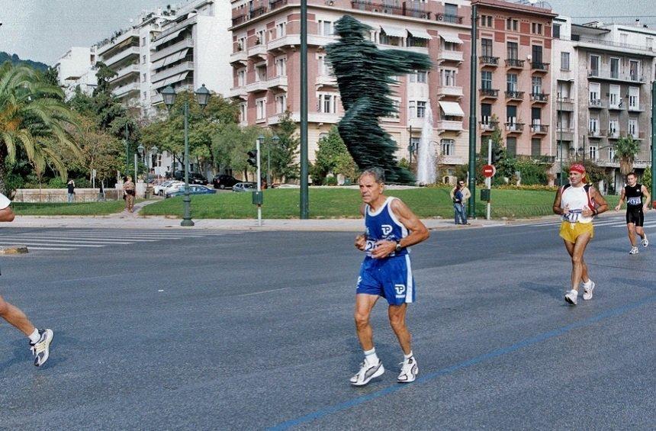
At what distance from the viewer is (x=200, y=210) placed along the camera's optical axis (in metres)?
36.2

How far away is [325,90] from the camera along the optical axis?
2623 inches

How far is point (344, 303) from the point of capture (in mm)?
10055

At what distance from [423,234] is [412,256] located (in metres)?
10.9

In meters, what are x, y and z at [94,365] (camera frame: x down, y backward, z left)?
(1.35, -6.65, 2.10)

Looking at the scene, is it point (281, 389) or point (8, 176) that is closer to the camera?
point (281, 389)

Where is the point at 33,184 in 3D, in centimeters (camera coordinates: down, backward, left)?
(-259, -6128, 2443)

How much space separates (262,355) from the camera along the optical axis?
22.9 feet

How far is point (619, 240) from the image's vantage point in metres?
20.7

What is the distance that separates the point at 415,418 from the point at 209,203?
112 feet

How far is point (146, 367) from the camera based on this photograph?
6.57 metres

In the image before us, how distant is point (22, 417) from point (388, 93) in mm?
8942

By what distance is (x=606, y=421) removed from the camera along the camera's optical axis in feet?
16.5

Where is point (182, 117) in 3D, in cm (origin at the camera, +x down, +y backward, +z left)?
(-928, -6975, 1371)

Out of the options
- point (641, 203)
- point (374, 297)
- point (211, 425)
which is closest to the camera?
point (211, 425)

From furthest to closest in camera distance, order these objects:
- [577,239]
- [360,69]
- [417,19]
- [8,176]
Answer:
[417,19]
[8,176]
[360,69]
[577,239]

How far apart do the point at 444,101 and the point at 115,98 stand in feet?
113

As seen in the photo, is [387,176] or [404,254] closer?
[404,254]

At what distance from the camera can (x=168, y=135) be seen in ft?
237

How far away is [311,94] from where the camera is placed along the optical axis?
66062 mm

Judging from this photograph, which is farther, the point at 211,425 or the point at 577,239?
the point at 577,239

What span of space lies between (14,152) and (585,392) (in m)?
34.1

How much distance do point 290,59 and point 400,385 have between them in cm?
6278
